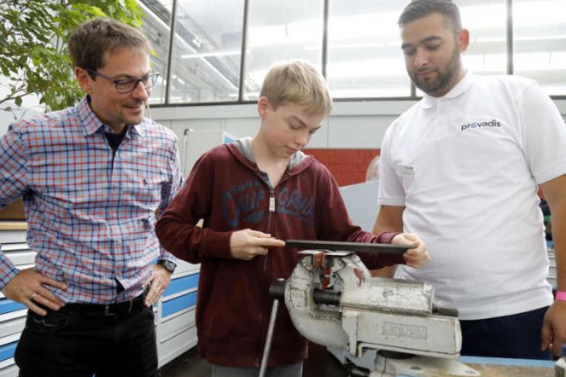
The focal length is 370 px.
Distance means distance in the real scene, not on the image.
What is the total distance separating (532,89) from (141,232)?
120 centimetres

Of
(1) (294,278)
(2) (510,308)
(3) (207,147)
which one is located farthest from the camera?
(3) (207,147)

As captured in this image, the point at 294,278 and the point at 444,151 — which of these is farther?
the point at 444,151

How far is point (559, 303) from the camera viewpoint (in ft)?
2.87

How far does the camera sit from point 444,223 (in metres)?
1.04

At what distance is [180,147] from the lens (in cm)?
350

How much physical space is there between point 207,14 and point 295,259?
18.7ft

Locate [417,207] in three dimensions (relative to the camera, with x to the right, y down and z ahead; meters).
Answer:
(0.40, 0.06, 1.12)

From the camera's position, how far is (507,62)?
4.61m

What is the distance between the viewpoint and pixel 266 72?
1.04m

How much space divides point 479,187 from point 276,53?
484cm

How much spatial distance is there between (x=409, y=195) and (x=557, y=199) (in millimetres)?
376

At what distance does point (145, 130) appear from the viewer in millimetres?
1214

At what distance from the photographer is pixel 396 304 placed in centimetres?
68

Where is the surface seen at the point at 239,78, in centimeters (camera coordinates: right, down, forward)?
(-63, -161, 546)

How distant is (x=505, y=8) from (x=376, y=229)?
484cm

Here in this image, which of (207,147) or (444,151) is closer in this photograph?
(444,151)

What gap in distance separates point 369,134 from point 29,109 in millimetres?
3580

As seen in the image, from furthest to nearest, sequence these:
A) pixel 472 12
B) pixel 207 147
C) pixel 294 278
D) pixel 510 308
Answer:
pixel 472 12, pixel 207 147, pixel 510 308, pixel 294 278

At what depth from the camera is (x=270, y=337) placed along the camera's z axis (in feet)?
2.54

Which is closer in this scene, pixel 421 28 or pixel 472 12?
pixel 421 28

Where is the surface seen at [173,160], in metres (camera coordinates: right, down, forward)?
(-0.37, -0.09, 1.27)

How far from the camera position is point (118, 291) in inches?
41.3
